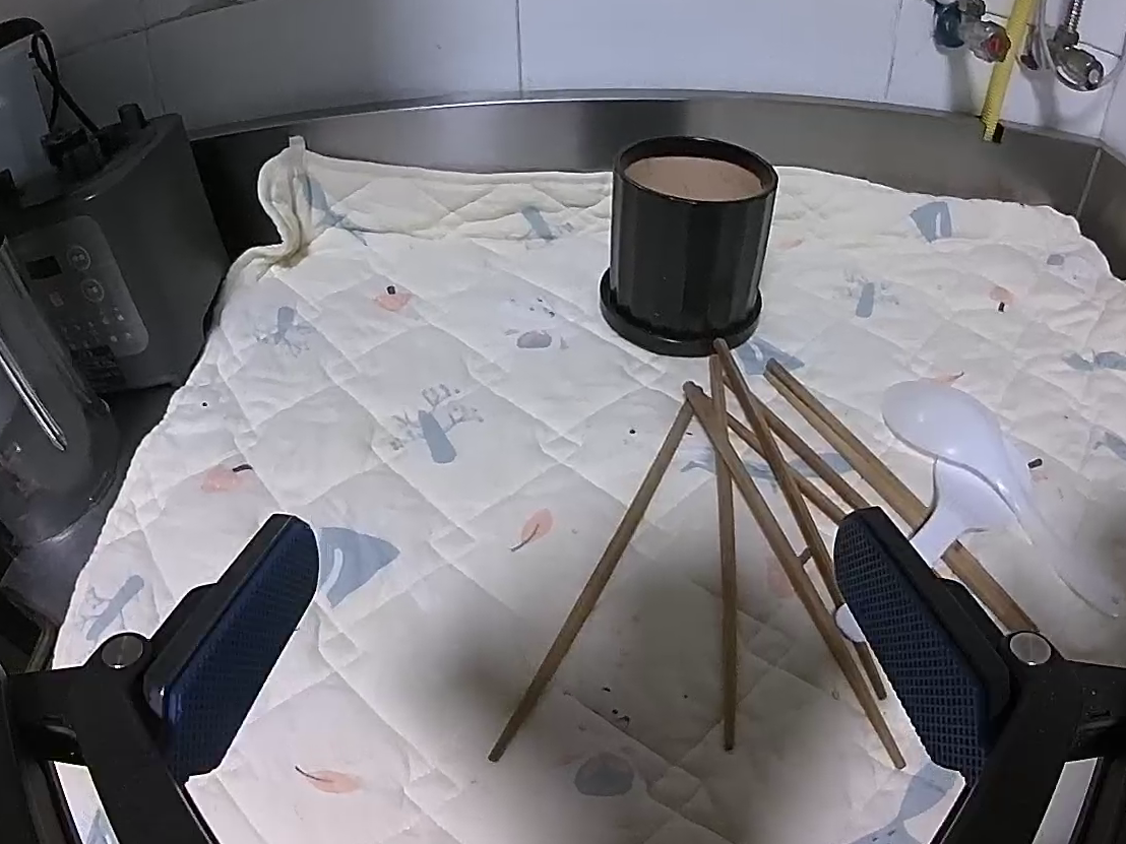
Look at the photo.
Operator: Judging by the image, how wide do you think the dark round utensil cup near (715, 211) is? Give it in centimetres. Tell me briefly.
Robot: Around 9.6 cm, I'd say.
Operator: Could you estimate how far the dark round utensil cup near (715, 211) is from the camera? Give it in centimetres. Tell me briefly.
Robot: It's 33.9 cm away.
